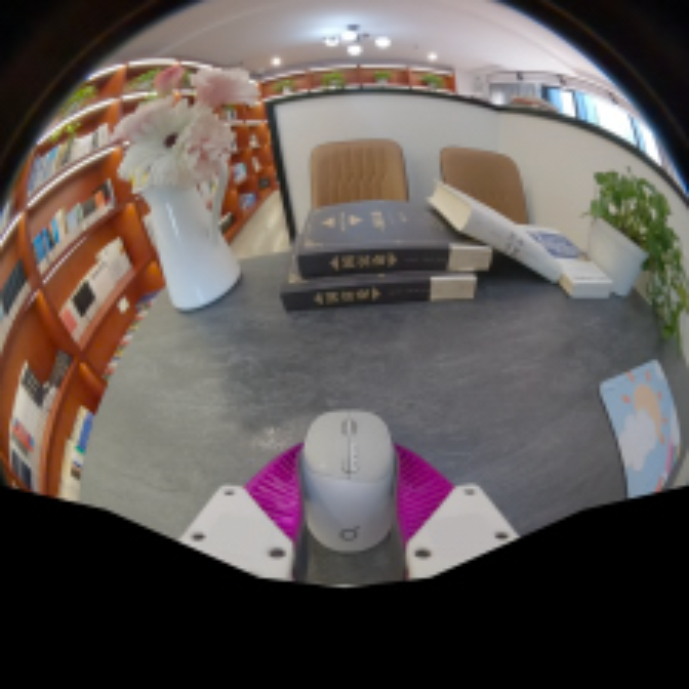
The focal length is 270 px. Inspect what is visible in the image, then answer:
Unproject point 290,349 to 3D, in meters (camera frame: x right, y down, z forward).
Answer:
(-0.058, 0.006, 0.281)

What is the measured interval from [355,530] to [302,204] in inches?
53.79

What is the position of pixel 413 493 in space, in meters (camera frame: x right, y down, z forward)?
(0.029, 0.063, 0.098)

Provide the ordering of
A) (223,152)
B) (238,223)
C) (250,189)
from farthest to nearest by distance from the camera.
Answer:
(250,189) > (238,223) > (223,152)

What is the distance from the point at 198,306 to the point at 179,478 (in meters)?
0.252

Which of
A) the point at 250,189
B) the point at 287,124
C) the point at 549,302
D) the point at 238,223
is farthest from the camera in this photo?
the point at 250,189

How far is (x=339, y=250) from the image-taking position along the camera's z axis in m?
0.289

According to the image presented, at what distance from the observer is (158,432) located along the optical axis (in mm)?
217

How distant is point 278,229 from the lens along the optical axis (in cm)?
277.5

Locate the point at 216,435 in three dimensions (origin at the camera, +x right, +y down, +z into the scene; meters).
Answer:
(-0.117, 0.083, 0.215)

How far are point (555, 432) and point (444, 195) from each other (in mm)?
338

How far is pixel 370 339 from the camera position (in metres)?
0.279

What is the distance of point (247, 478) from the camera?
0.610ft

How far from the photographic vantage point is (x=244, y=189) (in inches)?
121.99

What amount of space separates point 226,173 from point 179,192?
73 millimetres

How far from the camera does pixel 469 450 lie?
0.185 metres

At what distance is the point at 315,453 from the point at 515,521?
0.164 m

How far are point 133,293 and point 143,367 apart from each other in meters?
1.673

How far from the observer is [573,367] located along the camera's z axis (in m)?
0.218

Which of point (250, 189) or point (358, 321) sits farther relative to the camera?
point (250, 189)

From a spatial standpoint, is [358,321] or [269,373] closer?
[269,373]

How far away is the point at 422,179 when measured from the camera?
1.104 metres

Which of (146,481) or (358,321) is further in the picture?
(358,321)
